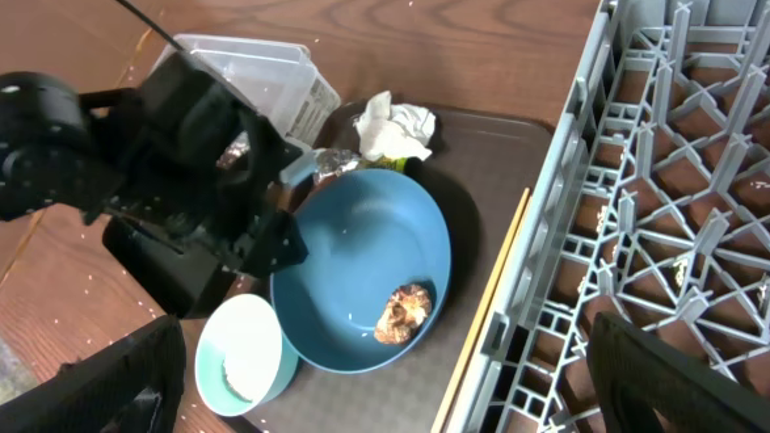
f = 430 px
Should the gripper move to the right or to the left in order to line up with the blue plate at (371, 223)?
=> Left.
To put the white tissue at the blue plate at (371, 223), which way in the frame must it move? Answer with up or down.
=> Down.
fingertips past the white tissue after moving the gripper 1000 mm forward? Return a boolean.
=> True
